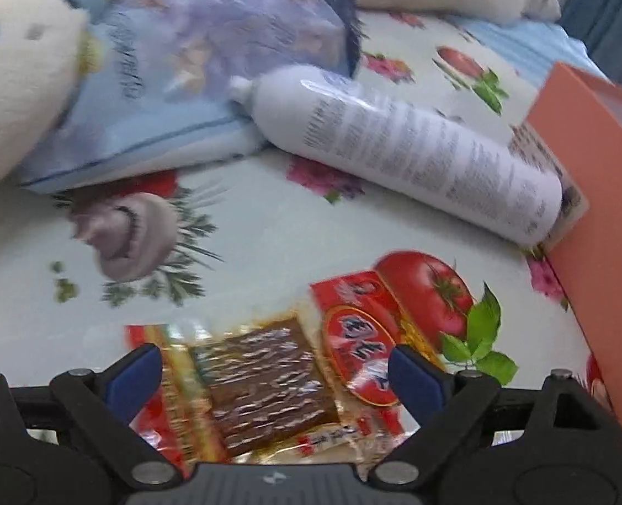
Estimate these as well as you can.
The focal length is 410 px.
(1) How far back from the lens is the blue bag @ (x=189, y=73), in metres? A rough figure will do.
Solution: 0.23
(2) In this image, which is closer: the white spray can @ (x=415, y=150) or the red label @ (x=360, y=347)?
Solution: red label
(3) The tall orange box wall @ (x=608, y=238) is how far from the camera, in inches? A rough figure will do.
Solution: 9
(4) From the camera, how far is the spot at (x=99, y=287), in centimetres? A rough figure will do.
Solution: 19
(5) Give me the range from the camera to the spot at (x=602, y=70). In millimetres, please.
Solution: 1702
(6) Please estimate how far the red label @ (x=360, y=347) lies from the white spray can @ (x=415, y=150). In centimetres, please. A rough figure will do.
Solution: 12
